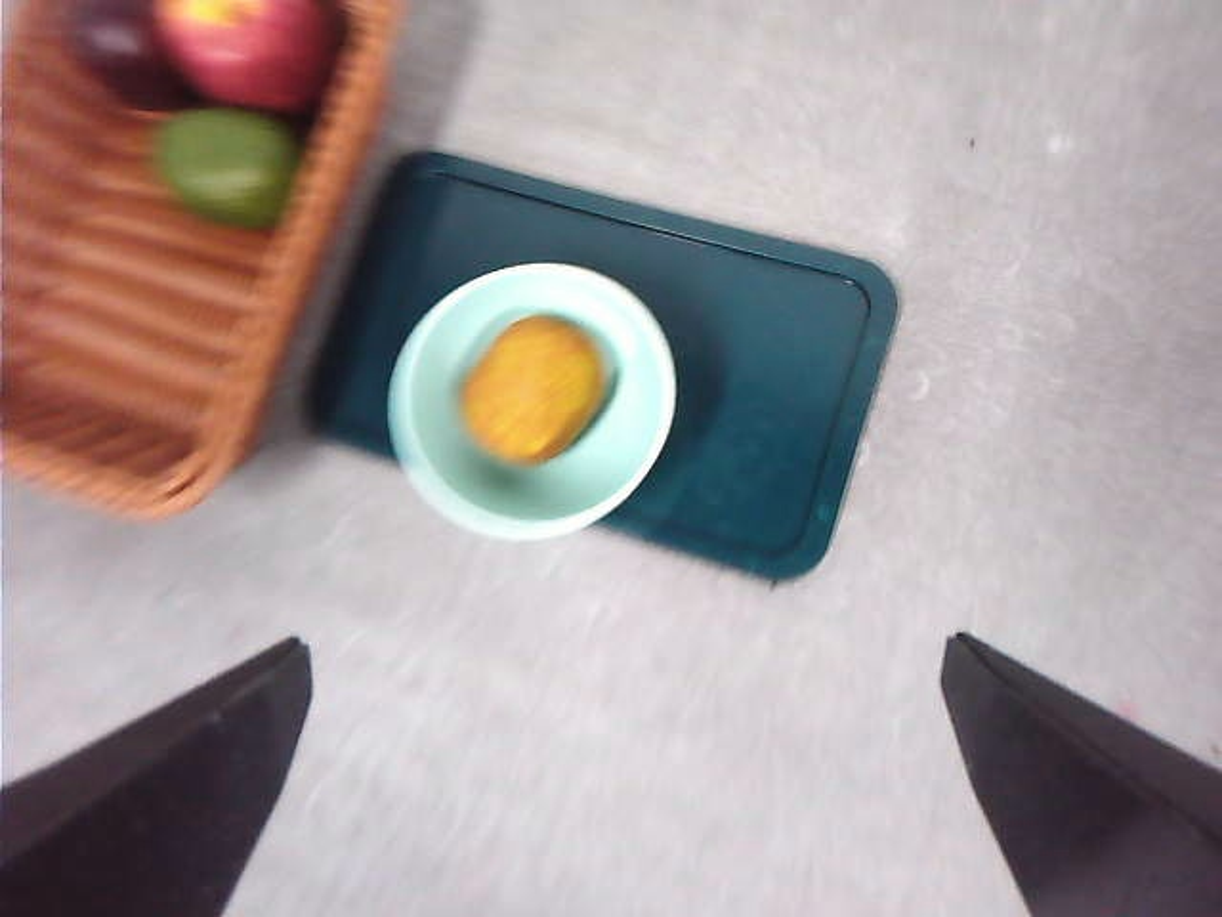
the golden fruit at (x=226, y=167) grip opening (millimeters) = 66
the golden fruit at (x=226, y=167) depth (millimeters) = 402
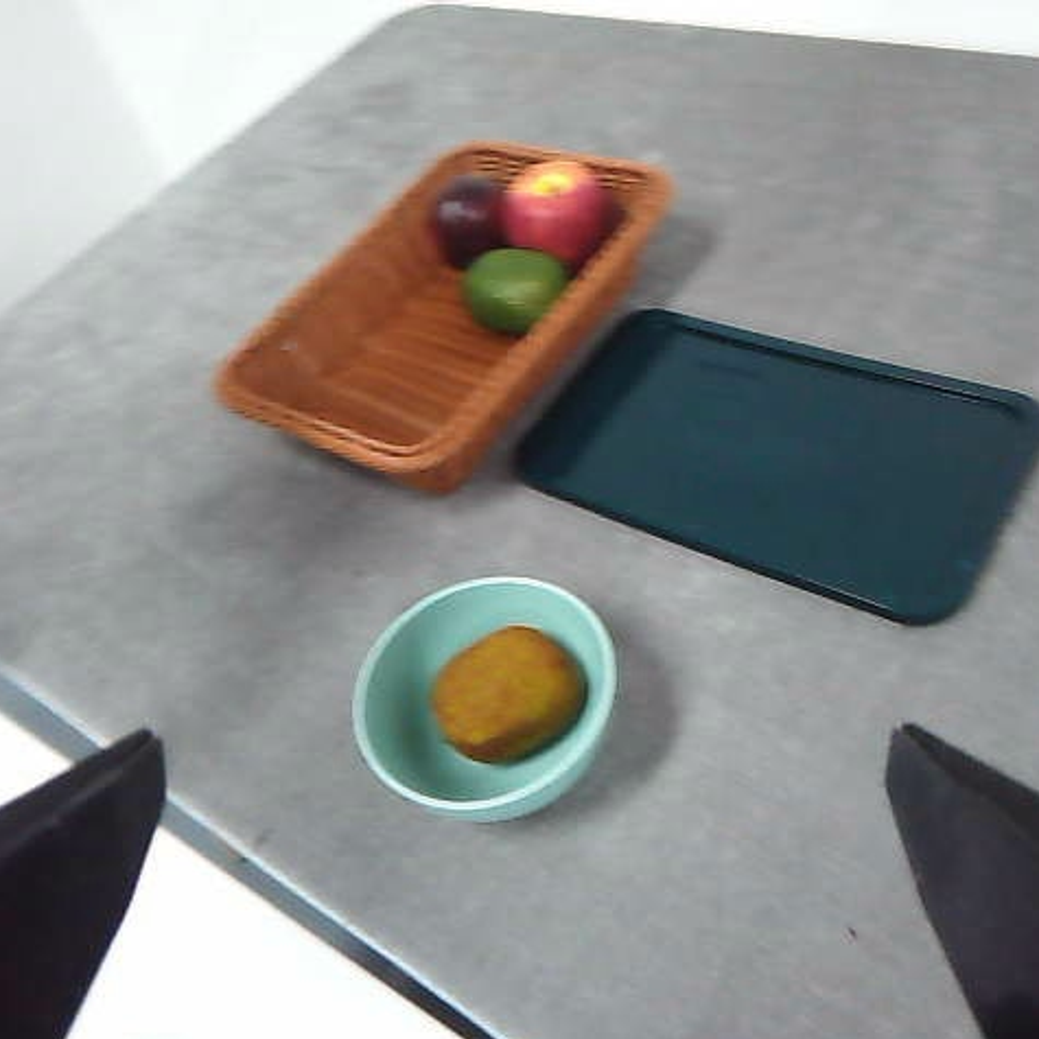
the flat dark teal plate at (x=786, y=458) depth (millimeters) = 559
